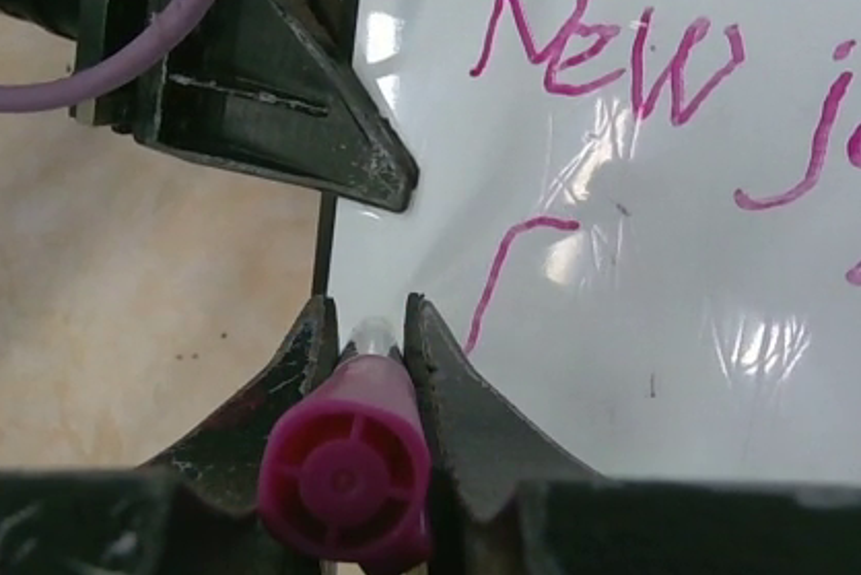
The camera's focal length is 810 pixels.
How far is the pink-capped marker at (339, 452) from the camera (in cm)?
7.4
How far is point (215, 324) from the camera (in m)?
0.357
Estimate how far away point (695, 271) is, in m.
0.203
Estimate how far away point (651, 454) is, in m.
0.215
